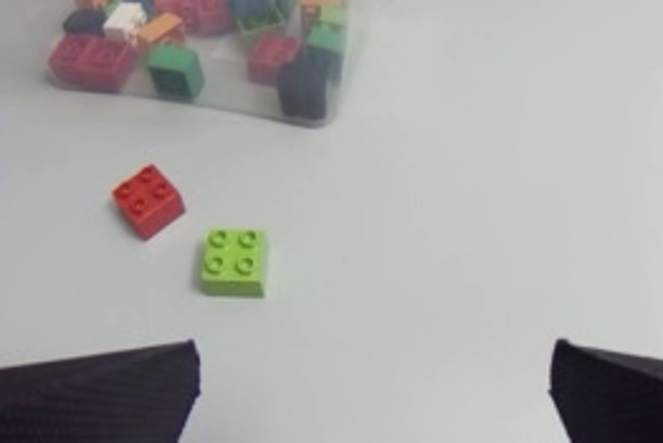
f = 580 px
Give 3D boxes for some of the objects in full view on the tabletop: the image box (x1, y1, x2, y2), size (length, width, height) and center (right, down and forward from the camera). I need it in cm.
1. lime green toy brick: [200, 228, 268, 299], [3.2, 3.2, 2.2], [-5.1, 2.6, 30.4] cm

